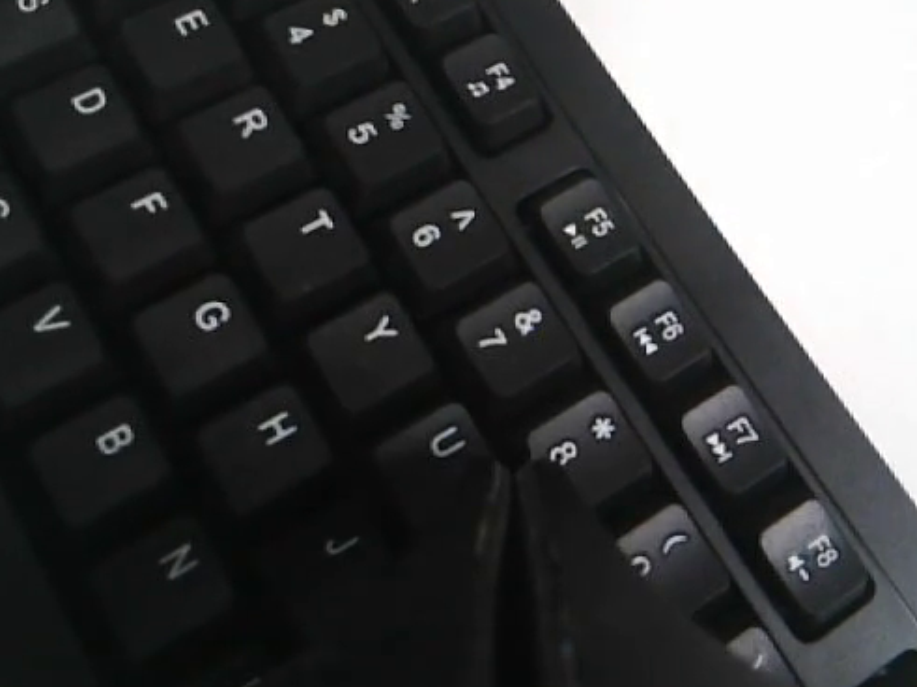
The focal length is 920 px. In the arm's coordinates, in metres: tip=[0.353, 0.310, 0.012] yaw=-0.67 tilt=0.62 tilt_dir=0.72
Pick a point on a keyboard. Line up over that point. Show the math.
Keyboard: at (238, 150)
Going straight down, the gripper lands at: (505, 576)
Offset right in the picture ≈ -0.040 m
Offset up in the picture ≈ 0.060 m
Picture right, in the arm's axes = (cos(yaw), sin(yaw)) = (cos(-0.67), sin(-0.67)) = (0.784, -0.621)
Picture up, in the arm's axes = (-sin(yaw), cos(yaw)) = (0.621, 0.784)
Move = offset right × picture right + offset up × picture up = -0.040 × (0.784, -0.621) + 0.060 × (0.621, 0.784) = (0.006, 0.072) m
Target = tip + move = (0.353, 0.310) + (0.006, 0.072) = (0.359, 0.382) m
Distance to move = √(0.006² + 0.072²) = 0.072 m
Lined up already (within 0.02 m)? 0.072 ≥ 0.02, so no
